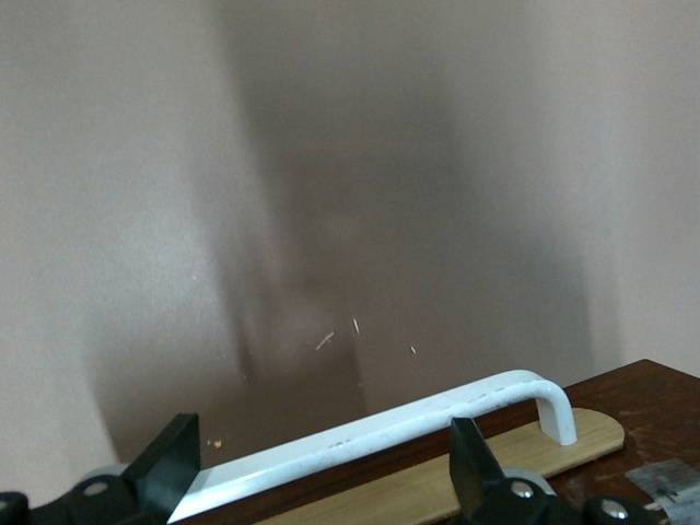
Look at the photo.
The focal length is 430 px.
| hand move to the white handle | 0.02 metres left, 0.01 metres down, 0.02 metres back |
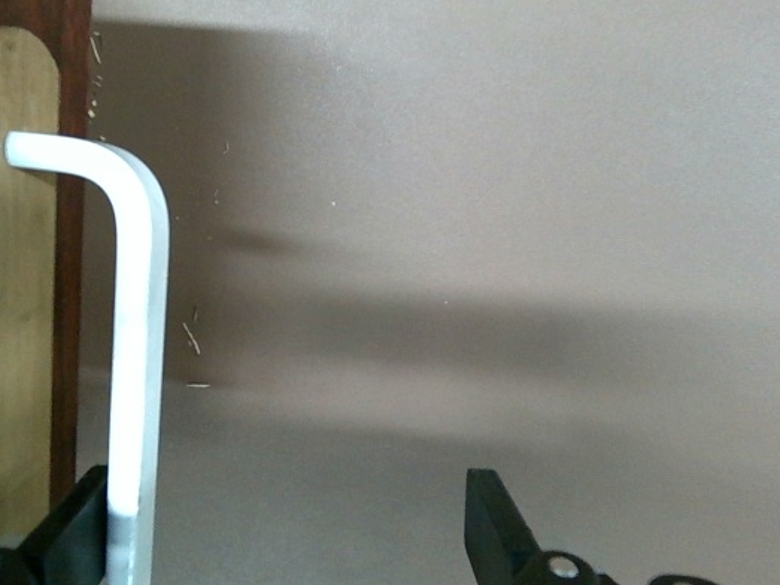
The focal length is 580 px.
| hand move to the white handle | 0.03 metres left, 0.08 metres up, 0.04 metres back |
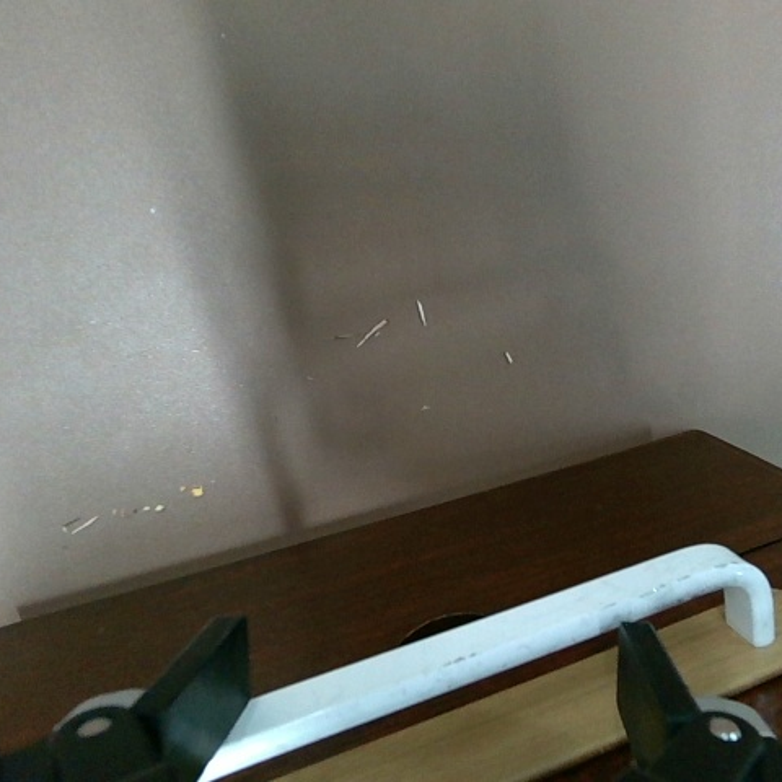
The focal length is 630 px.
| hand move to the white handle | 0.03 metres left, 0.01 metres down, 0.03 metres back |
